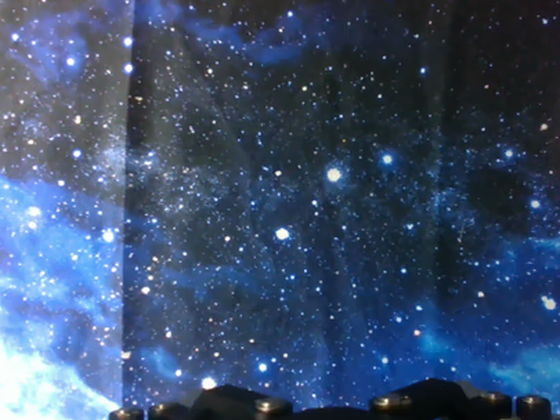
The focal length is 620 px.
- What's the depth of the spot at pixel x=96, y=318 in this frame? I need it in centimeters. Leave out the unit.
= 43.8
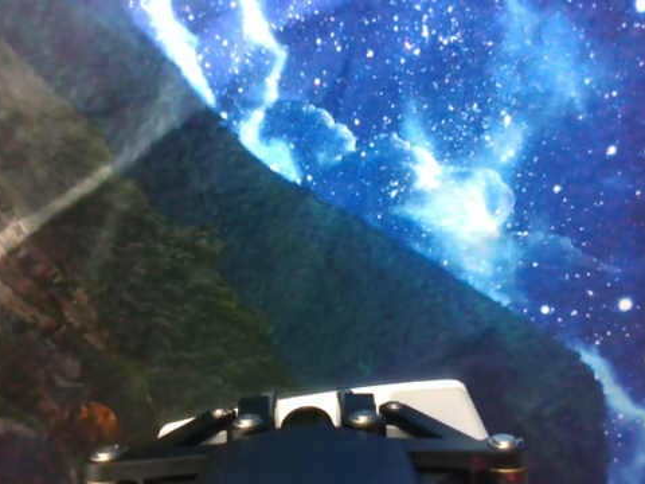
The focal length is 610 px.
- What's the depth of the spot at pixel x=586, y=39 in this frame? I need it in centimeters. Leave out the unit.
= 27.2
